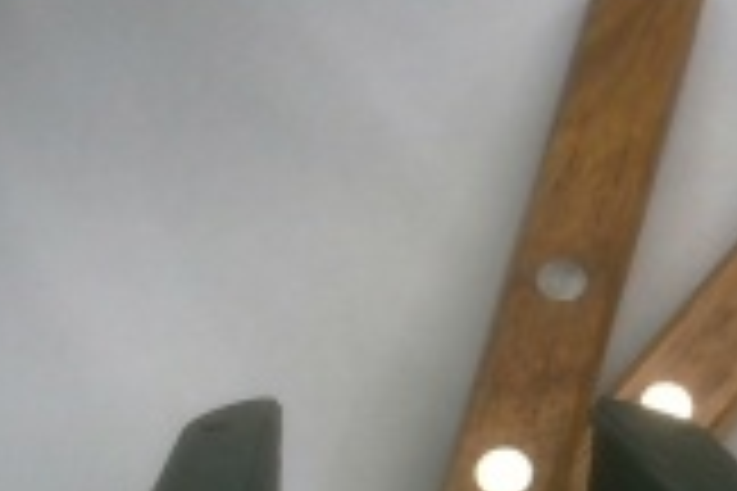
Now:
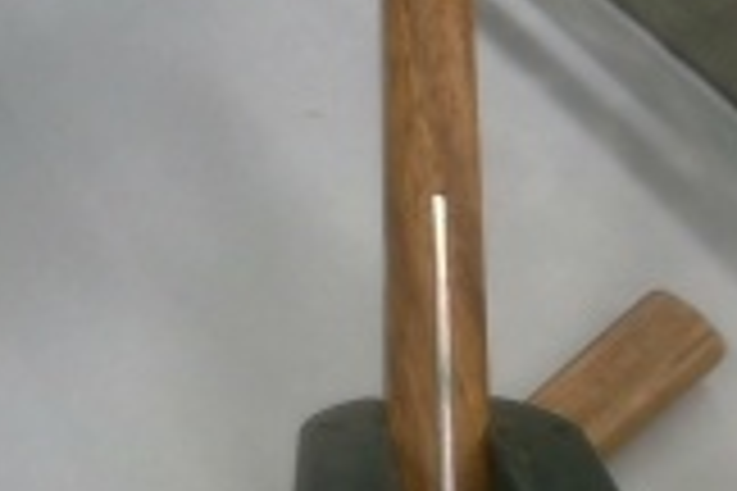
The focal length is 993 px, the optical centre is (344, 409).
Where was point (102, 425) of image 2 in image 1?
[285, 274]
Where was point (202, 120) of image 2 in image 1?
out of view
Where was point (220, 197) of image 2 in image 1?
[428, 7]
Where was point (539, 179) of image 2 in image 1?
out of view
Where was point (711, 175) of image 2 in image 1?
out of view
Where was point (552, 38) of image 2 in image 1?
out of view
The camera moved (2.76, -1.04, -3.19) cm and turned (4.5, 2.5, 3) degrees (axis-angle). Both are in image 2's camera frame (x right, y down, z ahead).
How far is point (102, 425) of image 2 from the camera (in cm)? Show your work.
Match in image 1: (285, 274)
Lens distortion: small
Without the rotation = (285, 274) rotated by (-4.5, -2.5, -3) degrees = (237, 357)
Shift in x = 237 − 102 = 135 px
Pixels from centre = 237 − 344 = -107 px
Depth = (focal length × move right − pixels from centre × move ahead) ÷ shift = (993 × 2.76 − (-107) × (-3.19)) ÷ 135 = (2740.68 − 341.33) ÷ 135 = 2399.35 ÷ 135 = 17.8 cm
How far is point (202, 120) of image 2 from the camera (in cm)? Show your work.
Match in image 1: out of view, so can't triangulate
Depth ≈ 20.2 cm
